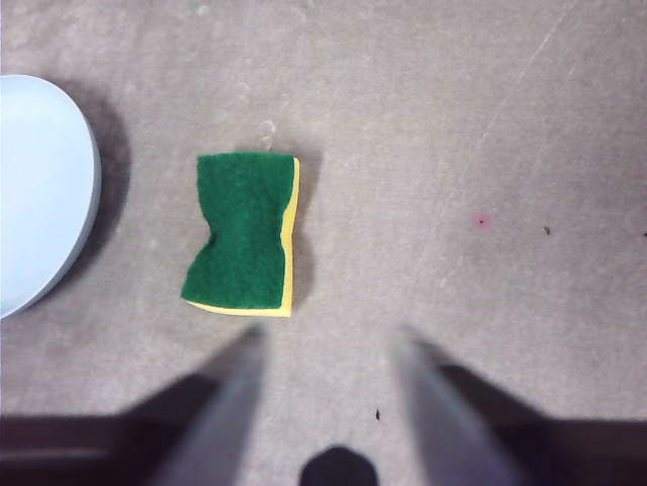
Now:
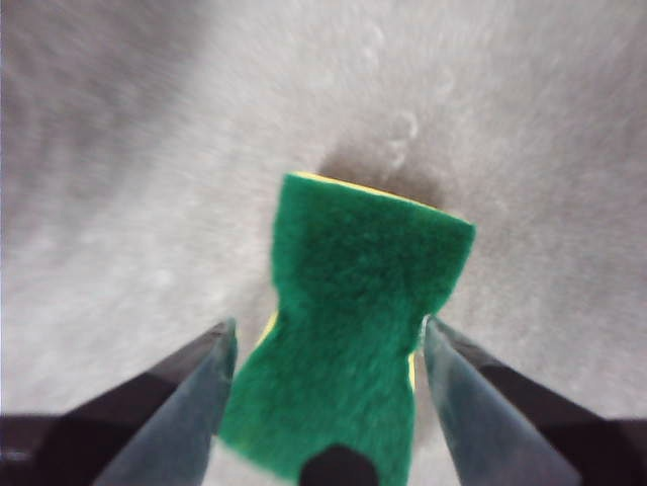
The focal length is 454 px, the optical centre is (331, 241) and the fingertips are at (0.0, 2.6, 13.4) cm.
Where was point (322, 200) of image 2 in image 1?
[218, 163]
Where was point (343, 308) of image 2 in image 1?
[236, 212]
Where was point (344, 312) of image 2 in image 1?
[237, 213]
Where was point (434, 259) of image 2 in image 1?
[276, 177]
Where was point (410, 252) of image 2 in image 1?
[263, 176]
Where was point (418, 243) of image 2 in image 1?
[265, 171]
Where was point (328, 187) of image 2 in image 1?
[220, 156]
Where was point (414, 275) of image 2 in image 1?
[268, 187]
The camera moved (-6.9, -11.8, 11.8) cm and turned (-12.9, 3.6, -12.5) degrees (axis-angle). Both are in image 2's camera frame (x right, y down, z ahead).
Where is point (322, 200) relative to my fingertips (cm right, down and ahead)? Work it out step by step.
Match in image 1: (218, 163)
Lens distortion: small
Corrected for the turn = (218, 163) rotated by (12.9, -3.6, 12.5) degrees = (211, 21)
Disparity in y = 21 - 200 = -179 px
Pixels from centre = 21 - 241 = -220 px
Depth = (focal length * move down - pixels from centre * move ahead) / disparity = (454 * (-11.8) - (-220) * 11.8) / (-179) = (-5357.2 - (-2596)) / (-179) = -2761.2 / (-179) = 15.4 cm
Right of the camera = (x - centre x) * depth / focal length = (322 - 331) * 15.4 / 454 = -0.3 cm
Down from the camera = (y - centre y) * depth / focal length = (200 - 241) * 15.4 / 454 = -1.4 cm
Offset = (right, down, depth) - fingertips = (-0.3, -1.4, 15.4) - (0.0, 2.6, 13.4) = (-0.3, -4.0, 2.0) cm
Between the fingers? no
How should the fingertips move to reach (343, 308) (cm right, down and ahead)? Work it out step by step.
Match in image 1: (236, 212)
Lens distortion: small
Corrected for the turn = (236, 212) rotated by (12.9, -3.6, 12.5) degrees = (221, 81)
Disparity in y = 81 - 308 = -227 px
Pixels from centre = 81 - 241 = -160 px
Depth = (focal length * move down - pixels from centre * move ahead) / disparity = (454 * (-11.8) - (-160) * 11.8) / (-227) = (-5357.2 - (-1888)) / (-227) = -3469.2 / (-227) = 15.3 cm
Right of the camera = (x - centre x) * depth / focal length = (343 - 331) * 15.3 / 454 = 0.4 cm
Down from the camera = (y - centre y) * depth / focal length = (308 - 241) * 15.3 / 454 = 2.3 cm
Offset = (right, down, depth) - fingertips = (0.4, 2.3, 15.3) - (0.0, 2.6, 13.4) = (0.4, -0.3, 1.9) cm
Between the fingers? no
